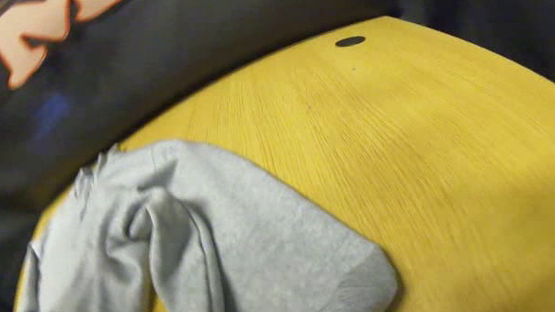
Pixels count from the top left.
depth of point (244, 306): 7 inches
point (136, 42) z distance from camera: 21 inches
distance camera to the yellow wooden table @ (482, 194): 7 inches
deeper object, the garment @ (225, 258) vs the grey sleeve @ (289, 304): The garment
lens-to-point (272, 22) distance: 23 inches
